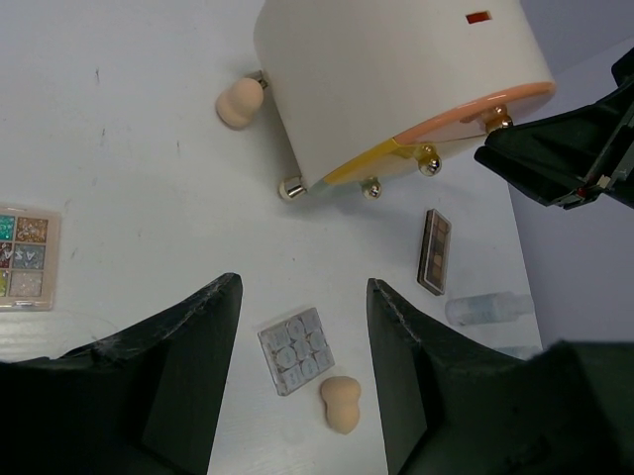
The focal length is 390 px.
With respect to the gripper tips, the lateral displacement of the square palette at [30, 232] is one hundred ninety-nine millimetres to the left.
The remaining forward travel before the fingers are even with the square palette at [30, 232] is ninety-five millimetres.
